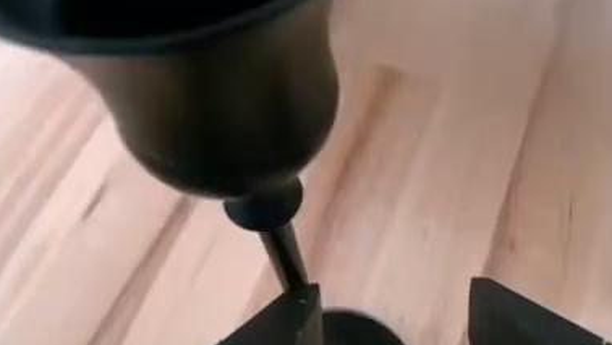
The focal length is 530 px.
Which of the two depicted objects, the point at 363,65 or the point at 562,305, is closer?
the point at 562,305

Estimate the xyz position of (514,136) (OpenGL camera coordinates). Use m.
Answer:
(0.105, 0.018, -0.258)

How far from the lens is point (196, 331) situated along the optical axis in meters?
0.23

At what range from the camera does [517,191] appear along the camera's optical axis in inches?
9.62

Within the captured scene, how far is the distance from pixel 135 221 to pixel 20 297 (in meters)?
0.06

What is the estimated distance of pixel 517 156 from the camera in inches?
9.95

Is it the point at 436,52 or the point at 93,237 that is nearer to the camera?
the point at 93,237

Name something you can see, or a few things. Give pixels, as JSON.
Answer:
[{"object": "cup", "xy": [153, 15]}]

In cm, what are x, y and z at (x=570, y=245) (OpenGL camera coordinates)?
(12.2, -3.3, -23.0)

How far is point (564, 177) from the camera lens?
24.6cm

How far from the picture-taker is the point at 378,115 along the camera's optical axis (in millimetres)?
269

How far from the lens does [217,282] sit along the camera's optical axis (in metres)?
0.24

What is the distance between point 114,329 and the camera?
0.757 ft

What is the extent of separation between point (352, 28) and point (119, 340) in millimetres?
198

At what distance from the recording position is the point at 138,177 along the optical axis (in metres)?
0.26

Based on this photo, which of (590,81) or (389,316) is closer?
(389,316)

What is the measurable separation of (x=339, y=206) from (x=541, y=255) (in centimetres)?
9.6

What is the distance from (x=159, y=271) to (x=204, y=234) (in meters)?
0.03
